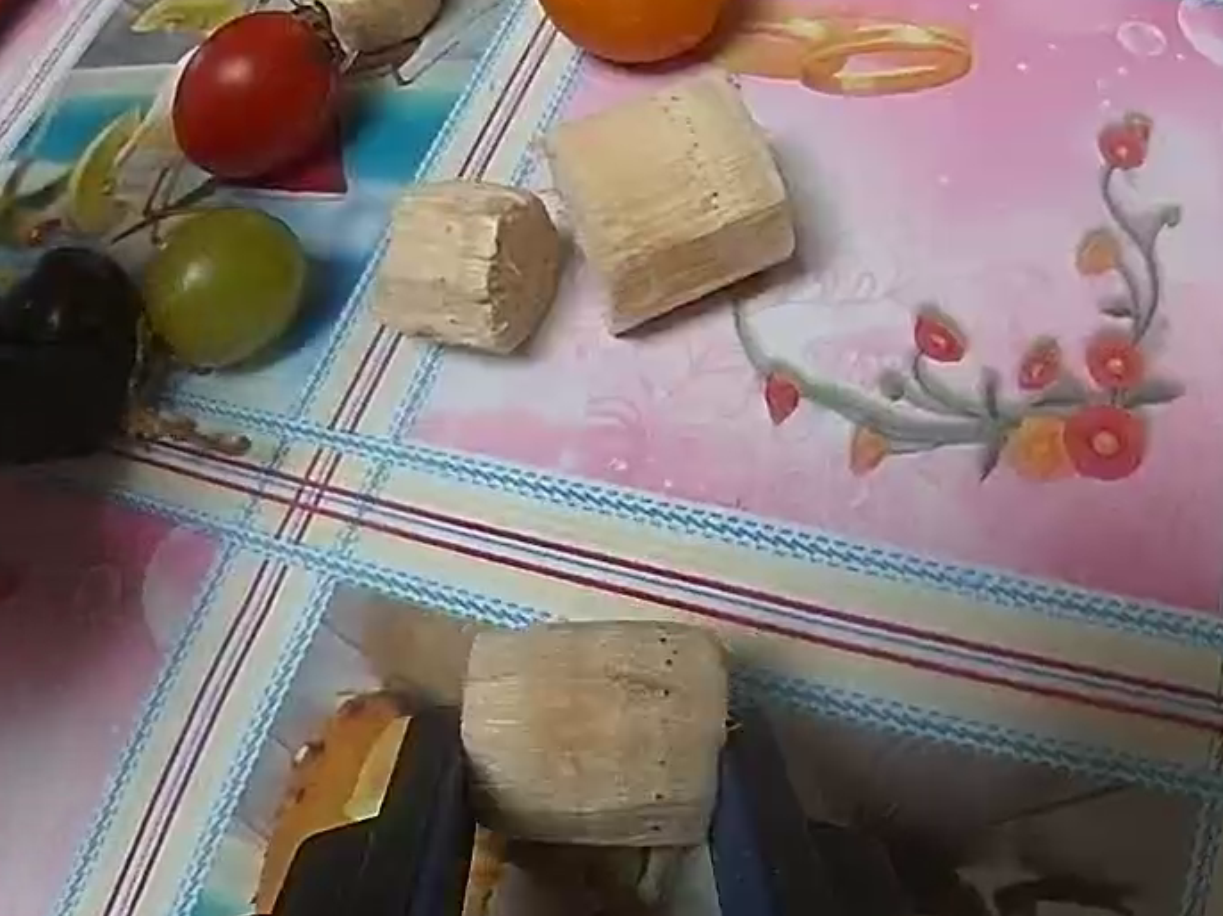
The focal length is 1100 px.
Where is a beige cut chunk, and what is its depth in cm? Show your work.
Location: (590, 731)
Edges: (460, 734), (724, 734)
Span in pixels = 724 - 460 = 264 px
Physical span ~ 2.7 cm
Depth = focal length * physical span / span in pixels = 1100 * 2.7 / 264 = 11.2 cm
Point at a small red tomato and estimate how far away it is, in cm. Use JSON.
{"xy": [254, 97], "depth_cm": 18.2}
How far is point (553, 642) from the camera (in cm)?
11.3
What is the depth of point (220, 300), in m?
0.162
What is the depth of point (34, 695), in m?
0.156
